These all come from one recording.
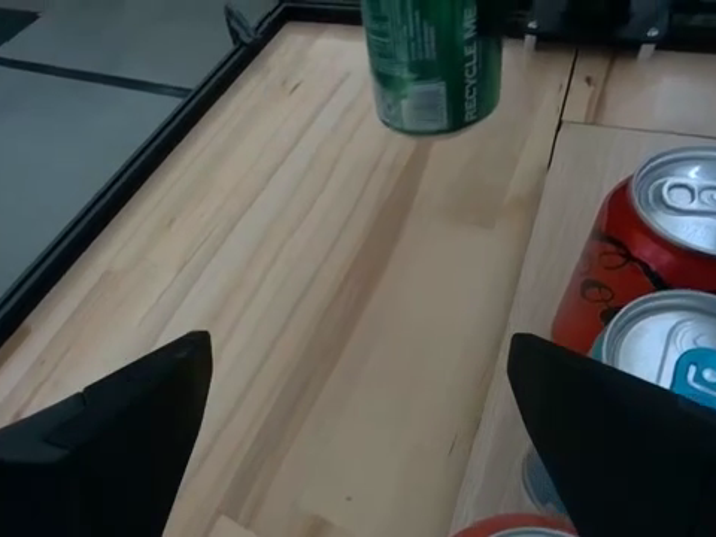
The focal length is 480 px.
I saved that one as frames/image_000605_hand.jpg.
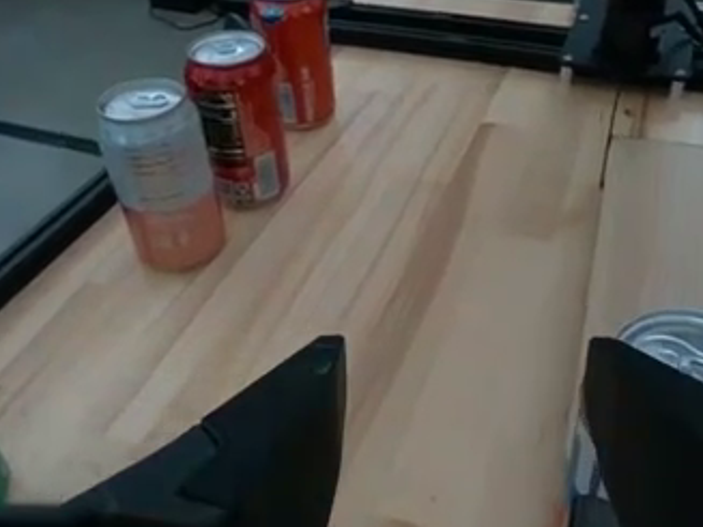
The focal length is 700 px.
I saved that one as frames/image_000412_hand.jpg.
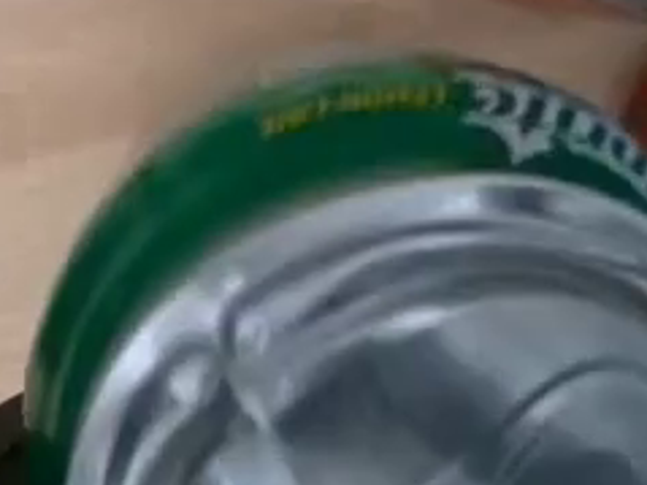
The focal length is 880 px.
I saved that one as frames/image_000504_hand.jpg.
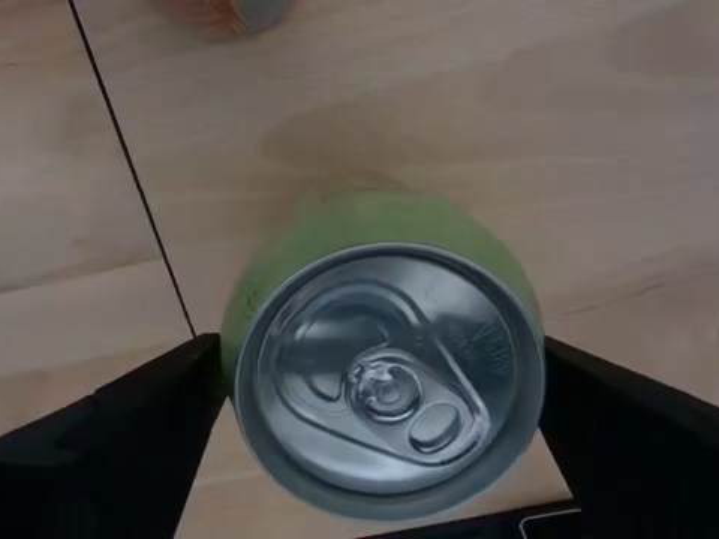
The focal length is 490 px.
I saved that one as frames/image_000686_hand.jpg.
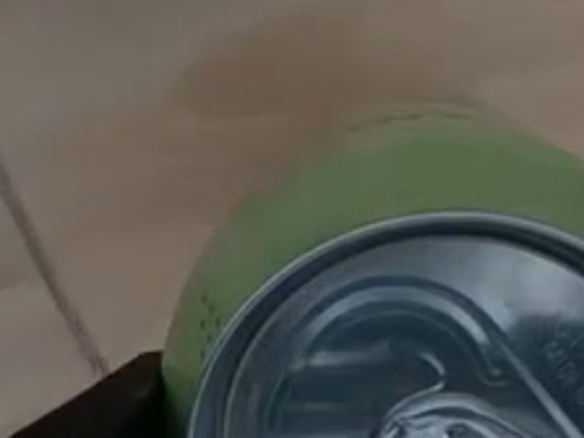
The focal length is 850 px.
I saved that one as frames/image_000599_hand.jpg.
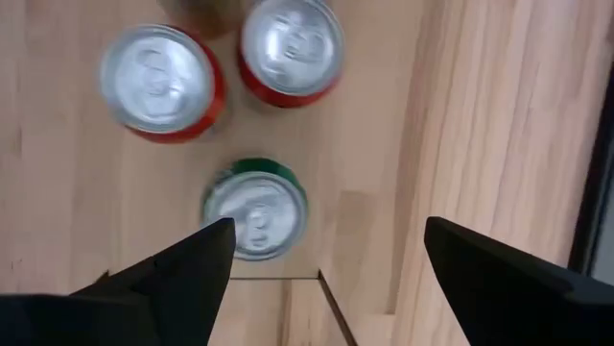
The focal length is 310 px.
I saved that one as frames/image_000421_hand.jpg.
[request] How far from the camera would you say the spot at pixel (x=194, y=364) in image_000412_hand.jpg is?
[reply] About 44.1cm.
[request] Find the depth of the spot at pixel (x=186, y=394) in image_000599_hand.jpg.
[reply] About 8.9cm.
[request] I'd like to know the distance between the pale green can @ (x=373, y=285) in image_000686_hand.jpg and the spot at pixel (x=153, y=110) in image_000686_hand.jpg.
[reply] About 14.6cm.
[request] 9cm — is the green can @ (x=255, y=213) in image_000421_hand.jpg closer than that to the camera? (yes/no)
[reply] No.
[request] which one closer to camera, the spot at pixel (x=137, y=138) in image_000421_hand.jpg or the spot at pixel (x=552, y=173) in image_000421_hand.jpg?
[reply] The spot at pixel (x=137, y=138) in image_000421_hand.jpg.
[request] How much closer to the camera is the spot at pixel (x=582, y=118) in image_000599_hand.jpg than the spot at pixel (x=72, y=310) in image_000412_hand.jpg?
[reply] 25.0cm.
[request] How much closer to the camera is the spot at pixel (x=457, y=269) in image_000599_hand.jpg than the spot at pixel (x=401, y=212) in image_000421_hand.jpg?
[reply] 29.0cm.
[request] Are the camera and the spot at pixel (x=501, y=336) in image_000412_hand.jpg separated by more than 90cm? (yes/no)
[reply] No.
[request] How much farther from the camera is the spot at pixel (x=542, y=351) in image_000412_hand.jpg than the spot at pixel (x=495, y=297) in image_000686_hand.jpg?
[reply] 34.0cm.
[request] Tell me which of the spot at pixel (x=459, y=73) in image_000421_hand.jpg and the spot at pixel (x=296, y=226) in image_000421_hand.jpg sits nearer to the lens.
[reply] The spot at pixel (x=296, y=226) in image_000421_hand.jpg.
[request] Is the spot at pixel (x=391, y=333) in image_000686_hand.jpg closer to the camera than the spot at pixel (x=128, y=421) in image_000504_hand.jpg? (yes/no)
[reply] No.
